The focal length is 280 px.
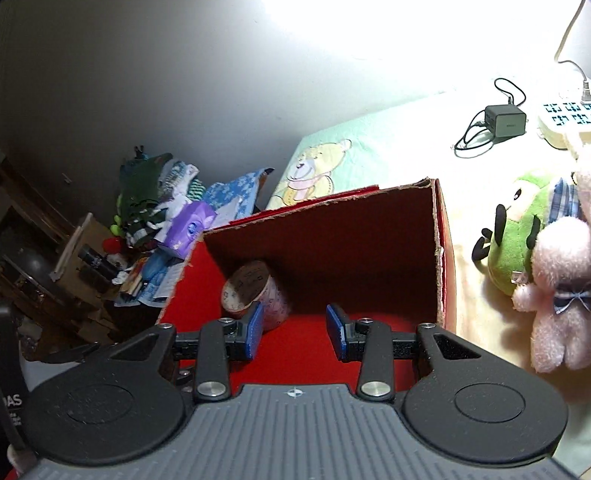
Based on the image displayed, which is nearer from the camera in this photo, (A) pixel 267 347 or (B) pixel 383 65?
(A) pixel 267 347

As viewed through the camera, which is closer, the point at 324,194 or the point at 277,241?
the point at 277,241

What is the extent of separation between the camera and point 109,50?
23.00 inches

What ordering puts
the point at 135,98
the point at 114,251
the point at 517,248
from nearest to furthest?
1. the point at 517,248
2. the point at 135,98
3. the point at 114,251

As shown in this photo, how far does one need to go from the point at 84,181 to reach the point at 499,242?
5.876 feet

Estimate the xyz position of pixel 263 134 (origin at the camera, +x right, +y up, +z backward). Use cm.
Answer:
(-9.3, 30.1, -75.9)

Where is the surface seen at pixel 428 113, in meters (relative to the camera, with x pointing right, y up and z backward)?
(0.272, 0.259, -0.485)

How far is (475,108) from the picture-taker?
16.30 inches

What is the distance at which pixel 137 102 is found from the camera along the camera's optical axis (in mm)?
751

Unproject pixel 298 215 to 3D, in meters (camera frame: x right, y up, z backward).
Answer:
(0.003, 0.025, -0.281)

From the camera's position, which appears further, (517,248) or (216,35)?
(216,35)

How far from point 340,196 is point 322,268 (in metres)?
0.122

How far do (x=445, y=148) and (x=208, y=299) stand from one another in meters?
0.437

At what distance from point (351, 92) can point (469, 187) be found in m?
0.392

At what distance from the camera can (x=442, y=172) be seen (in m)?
0.373

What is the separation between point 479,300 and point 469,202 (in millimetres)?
142

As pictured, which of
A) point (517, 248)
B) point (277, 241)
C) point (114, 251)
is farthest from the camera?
point (114, 251)

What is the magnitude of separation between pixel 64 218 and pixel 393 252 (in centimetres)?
265.1

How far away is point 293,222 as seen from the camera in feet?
0.961

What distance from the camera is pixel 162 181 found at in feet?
2.382

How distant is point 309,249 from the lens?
0.325m

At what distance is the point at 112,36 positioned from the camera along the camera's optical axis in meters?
0.542

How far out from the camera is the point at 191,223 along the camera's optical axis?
67.9cm
